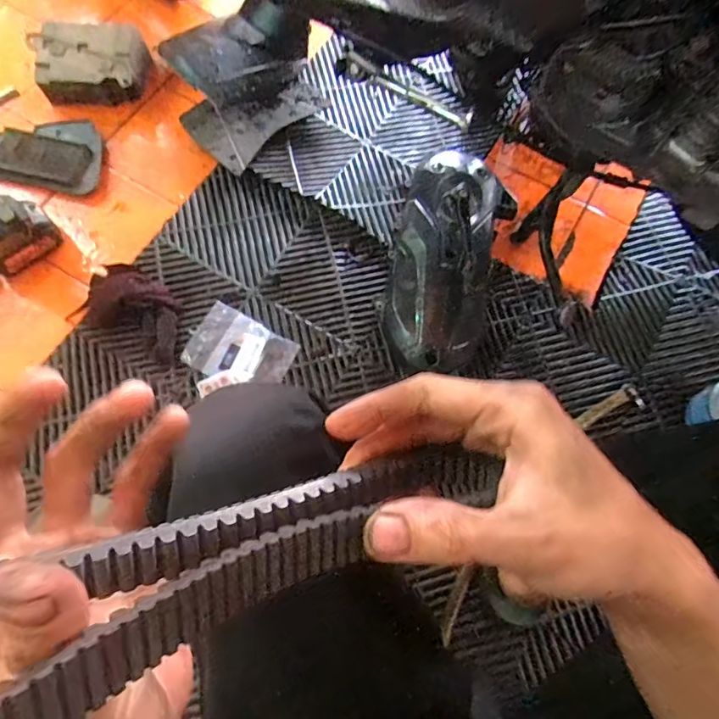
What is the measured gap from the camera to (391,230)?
2.817 ft

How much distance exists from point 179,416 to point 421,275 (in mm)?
568

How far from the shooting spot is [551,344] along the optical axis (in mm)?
810

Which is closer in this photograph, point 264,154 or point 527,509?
point 527,509

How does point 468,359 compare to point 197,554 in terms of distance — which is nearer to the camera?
point 197,554

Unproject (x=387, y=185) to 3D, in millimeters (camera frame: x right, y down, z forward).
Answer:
(51, -311, 903)

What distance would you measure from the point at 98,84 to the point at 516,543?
105.0 cm

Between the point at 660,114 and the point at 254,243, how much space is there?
0.612 m

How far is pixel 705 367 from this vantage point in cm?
83.8

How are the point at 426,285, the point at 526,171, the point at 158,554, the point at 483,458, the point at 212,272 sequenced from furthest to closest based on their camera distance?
the point at 526,171 → the point at 212,272 → the point at 426,285 → the point at 483,458 → the point at 158,554

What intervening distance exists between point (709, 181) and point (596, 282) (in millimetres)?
237

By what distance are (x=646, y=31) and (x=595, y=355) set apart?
443 millimetres

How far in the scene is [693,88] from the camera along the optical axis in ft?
1.940

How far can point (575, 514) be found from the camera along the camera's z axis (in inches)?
7.70

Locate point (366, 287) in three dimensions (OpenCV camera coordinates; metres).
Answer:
(0.012, -0.118, 0.832)

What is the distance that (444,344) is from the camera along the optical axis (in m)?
0.737

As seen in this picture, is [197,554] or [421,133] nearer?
[197,554]

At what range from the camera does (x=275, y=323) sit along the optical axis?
0.812 meters

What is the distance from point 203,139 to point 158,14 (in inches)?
14.72

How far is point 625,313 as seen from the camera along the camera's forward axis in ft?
2.788

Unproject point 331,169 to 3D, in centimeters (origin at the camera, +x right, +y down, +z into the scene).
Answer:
(-5.1, -33.9, 90.3)

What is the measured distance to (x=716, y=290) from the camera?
860mm

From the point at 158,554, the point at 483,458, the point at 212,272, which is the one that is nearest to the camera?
the point at 158,554
